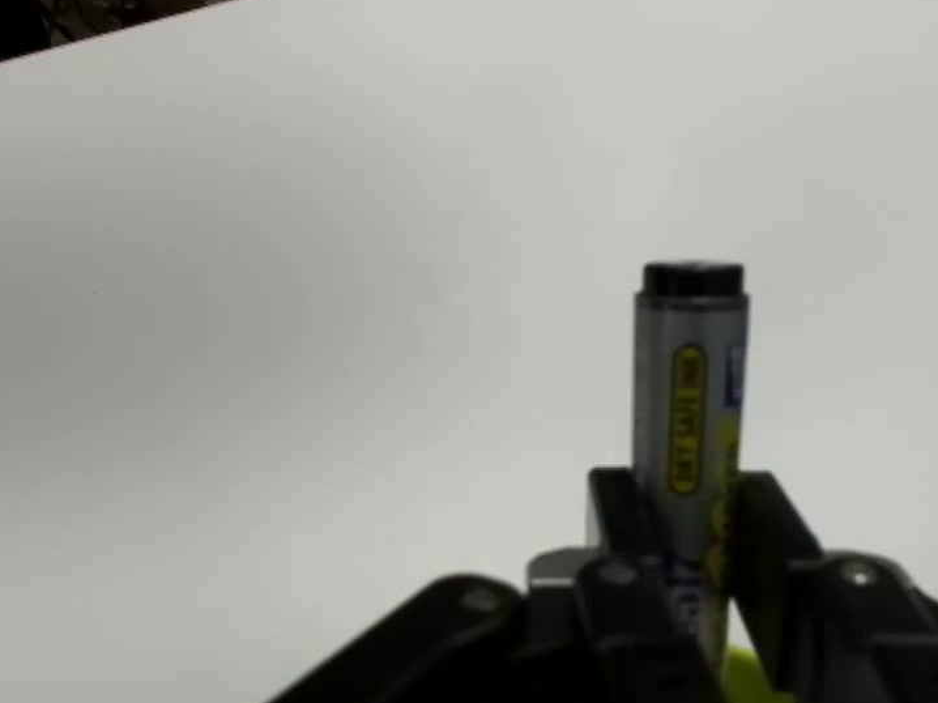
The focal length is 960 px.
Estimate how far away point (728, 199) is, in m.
0.397
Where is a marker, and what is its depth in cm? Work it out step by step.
Pixel: (694, 303)
Endpoints: (633, 460), (737, 465)
Apparent span = sqrt((737 - 633)^2 + (465 - 460)^2) = 104 px
True span: about 1.7 cm
Depth = focal length * true span / apparent span = 960 * 1.7 / 104 = 15.7 cm
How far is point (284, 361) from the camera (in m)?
0.337
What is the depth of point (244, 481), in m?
0.313
